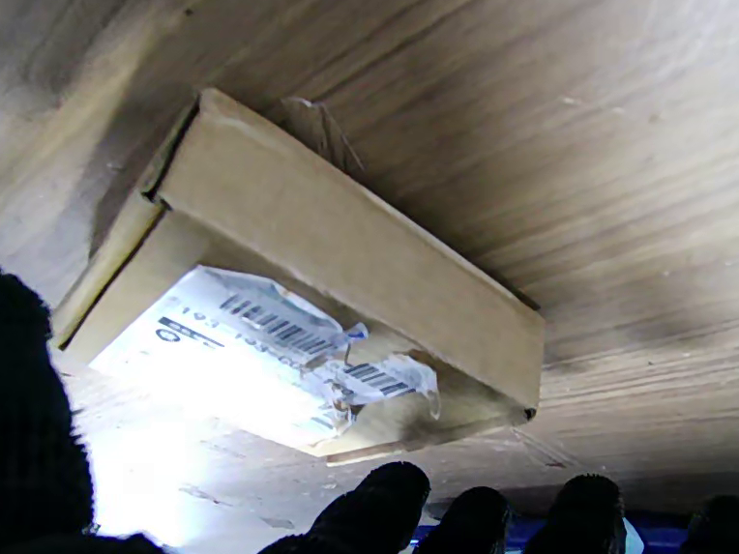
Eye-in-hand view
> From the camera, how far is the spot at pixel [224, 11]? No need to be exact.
10 centimeters
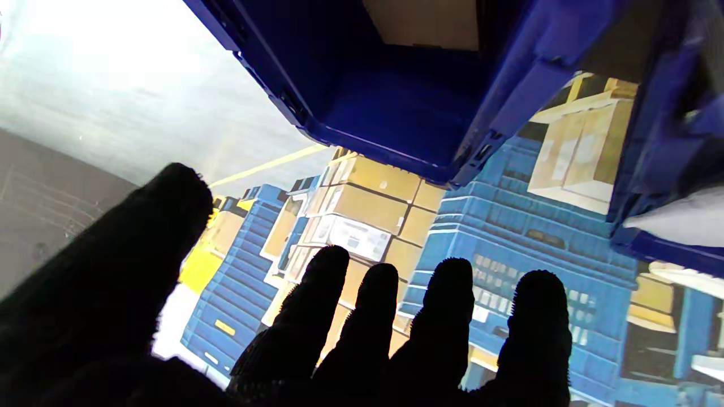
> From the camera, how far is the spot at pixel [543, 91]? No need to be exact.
13 centimeters
